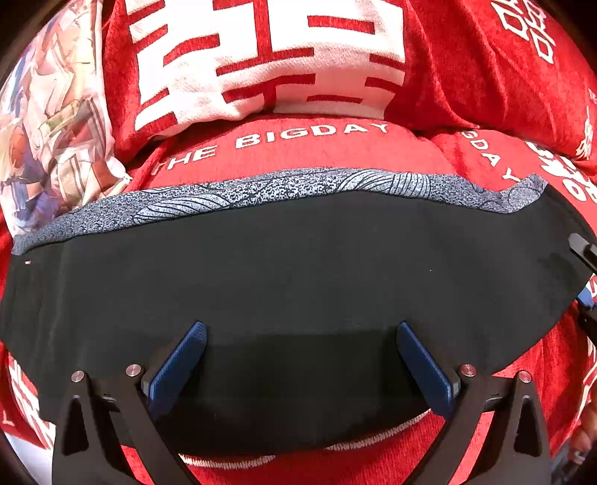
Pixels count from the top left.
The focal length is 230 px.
Question: How far away does the red bedspread at (306, 149) sit from the point where this was shot? (in mm) No need to be exact. Just the number.
Answer: 221

Question: Is the spot at pixel (263, 231) further back in the scene than the spot at pixel (394, 133)?
Answer: no

Question: Estimate the real-world distance between the spot at pixel (173, 141) and the red bedspread at (306, 149). (in mm) No need to be exact. Just the number.
Answer: 172

Question: farther from camera: the spot at pixel (173, 141) or the spot at pixel (432, 270)?
Answer: spot at pixel (173, 141)

Question: Distance of the pants at (291, 269) from the lens? (in mm) No need to be exact. Just the number.
Answer: 141

Question: From where this photo was taken, how far away is the spot at pixel (325, 444)? (in mm) No need to be exact. Just the number.
Answer: 92

